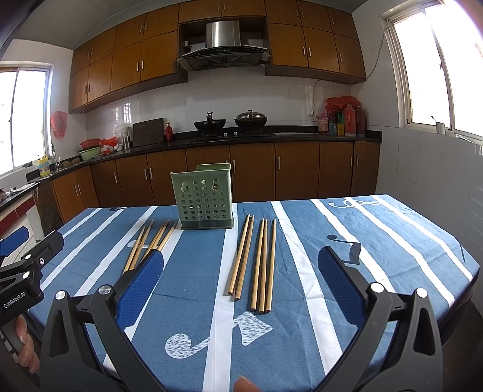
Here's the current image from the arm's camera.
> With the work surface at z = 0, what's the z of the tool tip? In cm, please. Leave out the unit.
14.5
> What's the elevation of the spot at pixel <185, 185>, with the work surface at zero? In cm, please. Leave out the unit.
11.3
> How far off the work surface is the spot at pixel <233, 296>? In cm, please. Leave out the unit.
0.0
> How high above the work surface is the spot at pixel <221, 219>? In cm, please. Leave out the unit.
2.3
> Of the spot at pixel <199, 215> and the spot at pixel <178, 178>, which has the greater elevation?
spot at pixel <178, 178>
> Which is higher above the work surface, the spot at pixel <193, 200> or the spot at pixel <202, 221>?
spot at pixel <193, 200>
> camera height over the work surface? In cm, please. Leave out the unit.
22.4
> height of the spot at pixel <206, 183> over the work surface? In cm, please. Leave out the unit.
11.4
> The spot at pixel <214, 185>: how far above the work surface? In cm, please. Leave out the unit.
10.8
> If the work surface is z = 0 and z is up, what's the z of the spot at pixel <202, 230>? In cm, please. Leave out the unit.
0.0
